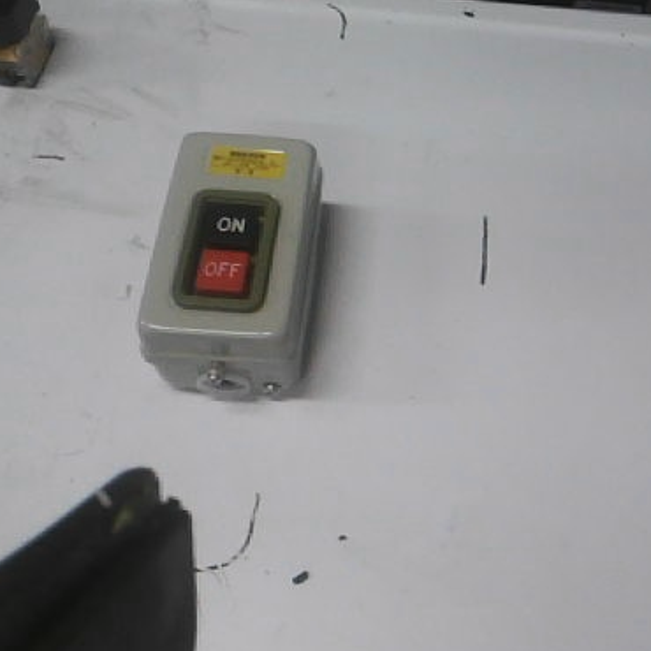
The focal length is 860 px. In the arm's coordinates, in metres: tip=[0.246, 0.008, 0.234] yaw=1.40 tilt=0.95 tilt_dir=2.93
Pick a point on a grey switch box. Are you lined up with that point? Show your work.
Grey switch box: at (233, 264)
Where the gripper would land if lowered straight down: below the picture
Error right in the picture ≈ -0.076 m
Error up in the picture ≈ 0.149 m
Picture right, in the arm's axes = (cos(yaw), sin(yaw)) = (cos(1.40), sin(1.40)) = (0.170, 0.985)
Picture up, in the arm's axes = (-sin(yaw), cos(yaw)) = (-0.985, 0.170)
Move = error right × picture right + error up × picture up = -0.076 × (0.170, 0.985) + 0.149 × (-0.985, 0.170) = (-0.160, -0.050) m
Goal = tip + move = (0.246, 0.008) + (-0.160, -0.050) = (0.086, -0.042) m
Distance to move = √((-0.160)² + (-0.050)²) = 0.168 m
Lined up (within 0.02 m)? 0.168 ≥ 0.02, so no
